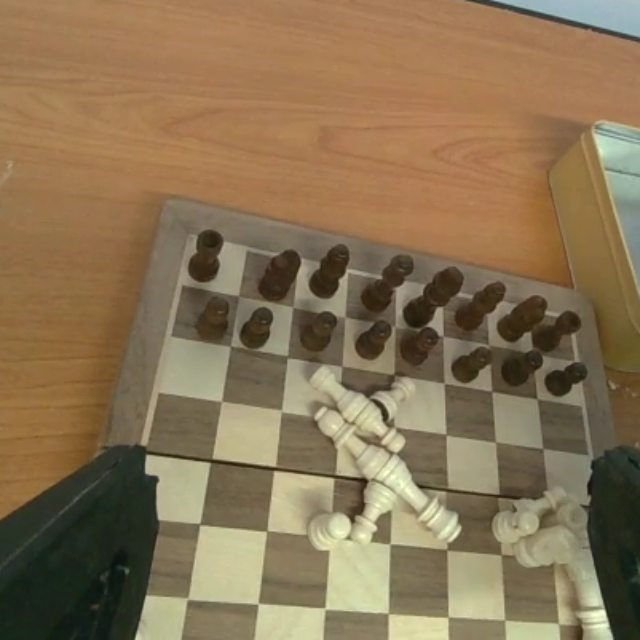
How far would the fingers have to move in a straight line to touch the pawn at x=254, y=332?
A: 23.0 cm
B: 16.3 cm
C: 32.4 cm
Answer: A
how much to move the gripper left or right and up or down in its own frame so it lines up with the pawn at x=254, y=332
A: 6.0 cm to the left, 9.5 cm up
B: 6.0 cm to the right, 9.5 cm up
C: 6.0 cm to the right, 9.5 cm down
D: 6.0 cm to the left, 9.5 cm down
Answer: D
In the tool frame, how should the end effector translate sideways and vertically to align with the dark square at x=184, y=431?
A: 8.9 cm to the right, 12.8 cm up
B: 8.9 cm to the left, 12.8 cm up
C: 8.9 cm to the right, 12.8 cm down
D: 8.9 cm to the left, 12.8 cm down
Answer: D
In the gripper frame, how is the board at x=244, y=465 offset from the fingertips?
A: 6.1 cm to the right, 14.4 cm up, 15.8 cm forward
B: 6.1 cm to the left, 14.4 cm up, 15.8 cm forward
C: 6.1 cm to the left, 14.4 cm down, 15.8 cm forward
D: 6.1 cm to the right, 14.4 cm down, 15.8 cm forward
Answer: C
